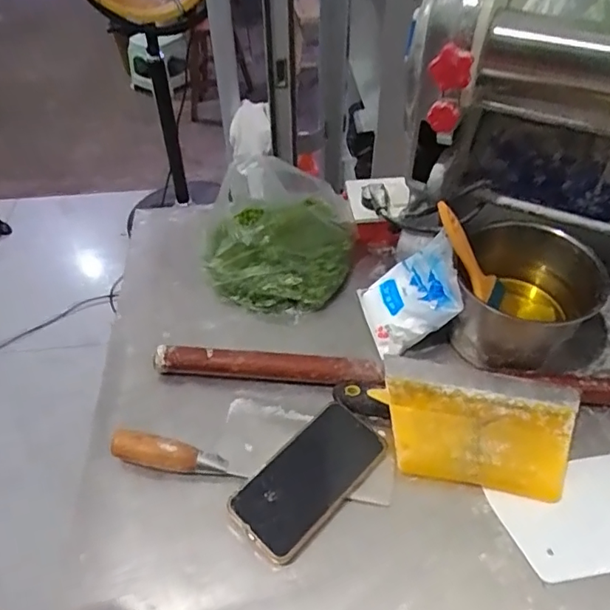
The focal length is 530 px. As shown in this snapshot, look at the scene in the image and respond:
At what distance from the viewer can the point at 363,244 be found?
2.505 ft

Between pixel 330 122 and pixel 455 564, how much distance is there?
0.83 metres

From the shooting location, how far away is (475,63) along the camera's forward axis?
0.47 metres

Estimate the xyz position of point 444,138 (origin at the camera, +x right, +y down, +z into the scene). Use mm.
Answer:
(136, -162, 526)

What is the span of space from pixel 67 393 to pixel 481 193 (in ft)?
4.51

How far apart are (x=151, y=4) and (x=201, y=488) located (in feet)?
4.55

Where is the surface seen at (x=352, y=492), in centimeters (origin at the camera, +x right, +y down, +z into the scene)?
(4.6, 18.1, 51.5)

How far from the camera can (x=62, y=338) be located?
1622 millimetres

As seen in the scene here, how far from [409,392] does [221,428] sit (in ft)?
0.67

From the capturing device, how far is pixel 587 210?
63.0 cm

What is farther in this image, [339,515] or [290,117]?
[290,117]

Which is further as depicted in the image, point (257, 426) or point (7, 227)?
point (7, 227)

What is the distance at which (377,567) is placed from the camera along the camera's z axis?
476 mm

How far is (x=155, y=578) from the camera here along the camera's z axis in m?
0.47

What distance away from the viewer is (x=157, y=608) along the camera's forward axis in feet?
1.49

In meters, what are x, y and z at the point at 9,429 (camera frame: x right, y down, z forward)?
(-0.876, 0.370, 1.554)

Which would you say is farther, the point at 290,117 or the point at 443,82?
the point at 290,117

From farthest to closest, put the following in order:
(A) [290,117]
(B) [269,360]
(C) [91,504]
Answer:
(A) [290,117], (B) [269,360], (C) [91,504]

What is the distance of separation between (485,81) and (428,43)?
73mm

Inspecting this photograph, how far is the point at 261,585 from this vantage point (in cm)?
46.2

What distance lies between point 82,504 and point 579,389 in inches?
20.60

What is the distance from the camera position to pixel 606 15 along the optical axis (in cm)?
50.6

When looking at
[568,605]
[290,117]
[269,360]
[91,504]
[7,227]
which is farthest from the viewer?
[7,227]
